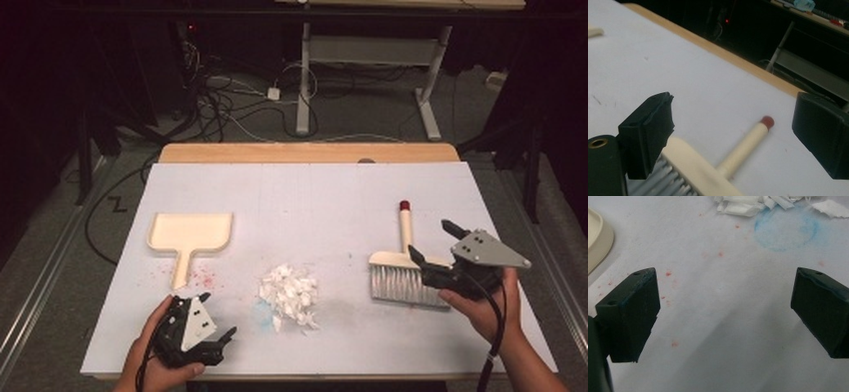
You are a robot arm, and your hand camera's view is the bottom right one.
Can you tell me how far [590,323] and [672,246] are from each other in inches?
4.47

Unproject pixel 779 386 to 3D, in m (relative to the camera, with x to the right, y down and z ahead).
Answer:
(0.033, 0.049, 0.101)

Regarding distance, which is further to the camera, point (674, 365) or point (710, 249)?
point (710, 249)

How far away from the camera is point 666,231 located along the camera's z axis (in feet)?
0.58

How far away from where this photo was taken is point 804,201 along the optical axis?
148 millimetres

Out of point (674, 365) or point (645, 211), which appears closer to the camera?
point (674, 365)

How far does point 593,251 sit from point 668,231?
0.07 metres

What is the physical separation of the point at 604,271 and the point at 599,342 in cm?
14.3

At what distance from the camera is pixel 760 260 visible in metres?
0.14

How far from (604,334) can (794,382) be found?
0.09 meters

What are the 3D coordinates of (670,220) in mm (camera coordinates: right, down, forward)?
(-48, -72, 184)

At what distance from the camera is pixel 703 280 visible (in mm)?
143

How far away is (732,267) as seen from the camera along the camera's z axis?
0.461 ft

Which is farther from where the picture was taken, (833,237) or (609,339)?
(833,237)

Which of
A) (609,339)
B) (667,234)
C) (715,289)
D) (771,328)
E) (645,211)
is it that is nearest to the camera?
(609,339)

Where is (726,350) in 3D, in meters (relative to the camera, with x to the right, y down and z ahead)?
(0.005, 0.035, 0.116)

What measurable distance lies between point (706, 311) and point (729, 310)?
16 millimetres

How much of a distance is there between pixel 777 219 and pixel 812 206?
0.088ft

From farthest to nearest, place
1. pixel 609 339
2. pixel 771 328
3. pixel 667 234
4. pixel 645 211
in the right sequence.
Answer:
pixel 645 211, pixel 667 234, pixel 771 328, pixel 609 339

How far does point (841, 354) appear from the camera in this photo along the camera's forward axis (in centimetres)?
7.6

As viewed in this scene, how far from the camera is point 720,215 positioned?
16.8 cm

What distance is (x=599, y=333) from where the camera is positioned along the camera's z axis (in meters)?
0.07

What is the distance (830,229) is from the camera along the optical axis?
13.2 cm
